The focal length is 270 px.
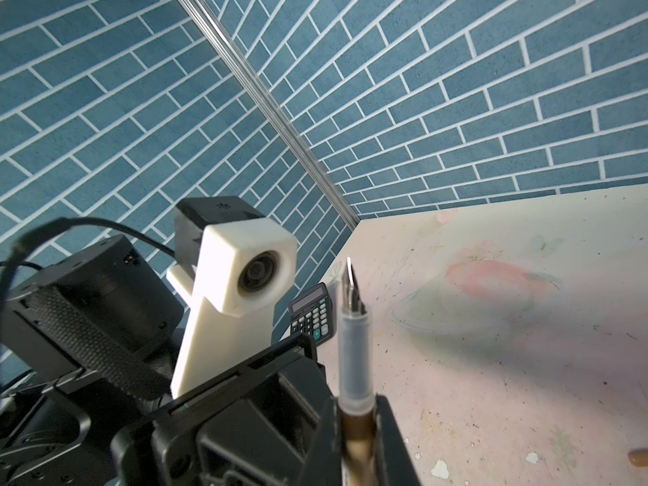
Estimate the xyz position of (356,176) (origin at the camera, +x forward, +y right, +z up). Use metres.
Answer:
(0.766, 0.097, 0.171)

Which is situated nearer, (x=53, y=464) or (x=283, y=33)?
(x=53, y=464)

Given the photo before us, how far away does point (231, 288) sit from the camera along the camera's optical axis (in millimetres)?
101

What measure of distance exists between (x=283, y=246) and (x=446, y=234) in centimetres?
53.6

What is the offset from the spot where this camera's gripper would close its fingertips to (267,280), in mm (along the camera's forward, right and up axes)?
(15, -30, 41)

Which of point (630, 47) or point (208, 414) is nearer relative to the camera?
point (208, 414)

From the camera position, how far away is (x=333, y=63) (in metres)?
0.567

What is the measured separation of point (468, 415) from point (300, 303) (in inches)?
17.84

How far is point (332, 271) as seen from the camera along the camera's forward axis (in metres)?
0.770

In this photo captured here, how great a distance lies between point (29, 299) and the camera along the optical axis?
0.427 feet

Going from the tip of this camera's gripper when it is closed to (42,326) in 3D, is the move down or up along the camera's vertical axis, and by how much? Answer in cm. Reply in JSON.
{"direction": "up", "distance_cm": 1.9}

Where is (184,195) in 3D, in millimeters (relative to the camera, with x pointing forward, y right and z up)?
(656, -305, 96)

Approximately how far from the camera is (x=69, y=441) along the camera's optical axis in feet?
0.522

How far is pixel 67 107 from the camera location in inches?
22.03

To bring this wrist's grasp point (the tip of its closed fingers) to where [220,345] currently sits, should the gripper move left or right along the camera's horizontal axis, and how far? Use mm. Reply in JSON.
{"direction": "left", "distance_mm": 57}

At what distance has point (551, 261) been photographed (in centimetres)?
37.5

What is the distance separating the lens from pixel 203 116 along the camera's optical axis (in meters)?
0.685

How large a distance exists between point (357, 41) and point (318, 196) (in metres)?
0.418

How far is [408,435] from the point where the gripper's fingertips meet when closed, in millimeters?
335

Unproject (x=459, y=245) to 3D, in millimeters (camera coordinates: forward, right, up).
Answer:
(519, 274, -6)

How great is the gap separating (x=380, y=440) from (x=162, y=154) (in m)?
0.705

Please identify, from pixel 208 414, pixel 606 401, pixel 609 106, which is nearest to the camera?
pixel 208 414

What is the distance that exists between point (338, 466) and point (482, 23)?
0.506m

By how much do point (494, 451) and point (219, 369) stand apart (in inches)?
12.60

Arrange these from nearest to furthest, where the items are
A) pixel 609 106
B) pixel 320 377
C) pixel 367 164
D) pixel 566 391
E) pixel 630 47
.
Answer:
1. pixel 320 377
2. pixel 566 391
3. pixel 630 47
4. pixel 609 106
5. pixel 367 164

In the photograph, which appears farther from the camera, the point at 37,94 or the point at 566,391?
the point at 37,94

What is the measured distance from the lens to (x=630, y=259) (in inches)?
12.12
